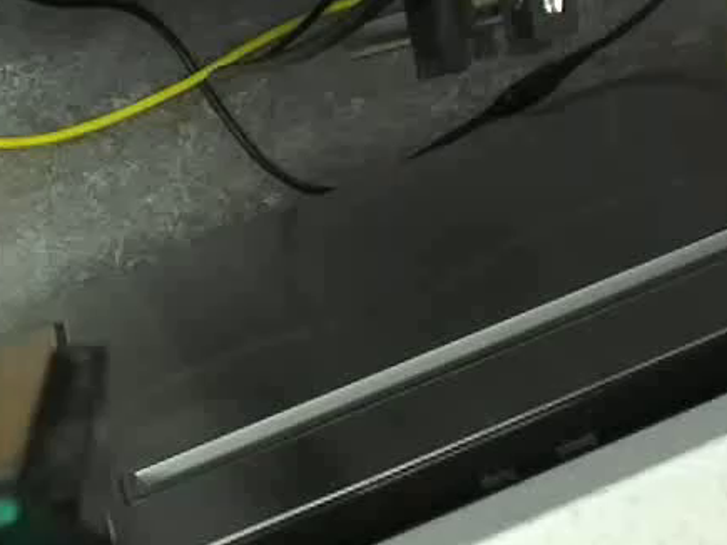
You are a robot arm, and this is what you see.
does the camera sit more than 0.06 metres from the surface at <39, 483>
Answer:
Yes
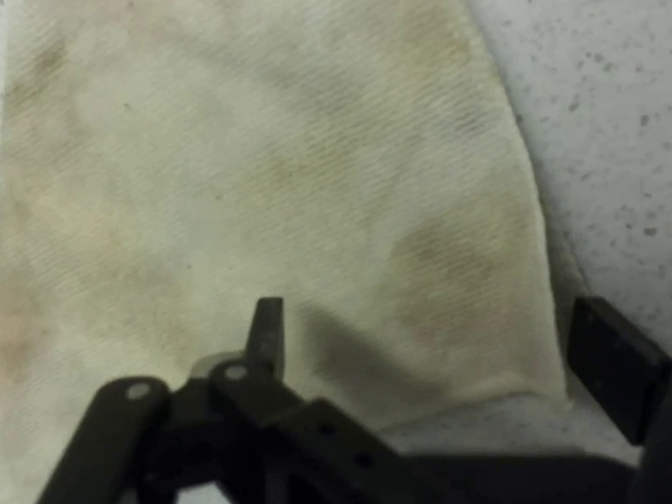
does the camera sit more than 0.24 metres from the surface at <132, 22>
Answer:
No
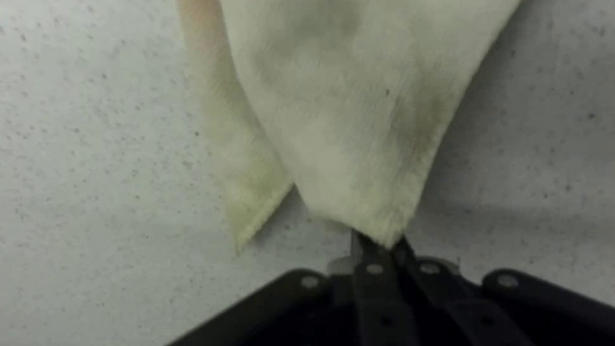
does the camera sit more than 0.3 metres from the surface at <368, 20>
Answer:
No
